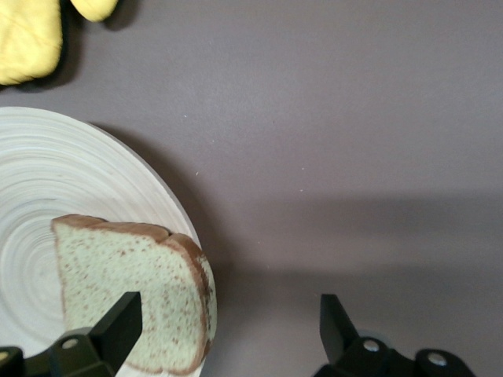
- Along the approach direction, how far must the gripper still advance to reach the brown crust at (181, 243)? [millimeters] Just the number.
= 35
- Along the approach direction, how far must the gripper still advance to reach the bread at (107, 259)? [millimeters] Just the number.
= 48
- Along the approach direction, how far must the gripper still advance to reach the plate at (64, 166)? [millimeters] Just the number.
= 73
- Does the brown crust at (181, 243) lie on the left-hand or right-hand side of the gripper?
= left
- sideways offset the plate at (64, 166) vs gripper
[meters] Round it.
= 0.13 to the left
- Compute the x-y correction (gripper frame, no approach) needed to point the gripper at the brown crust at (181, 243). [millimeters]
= 35 to the left and 21 up
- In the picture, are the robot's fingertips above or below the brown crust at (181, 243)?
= below
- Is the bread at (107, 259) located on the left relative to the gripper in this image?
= yes
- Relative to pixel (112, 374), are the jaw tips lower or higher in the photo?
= higher
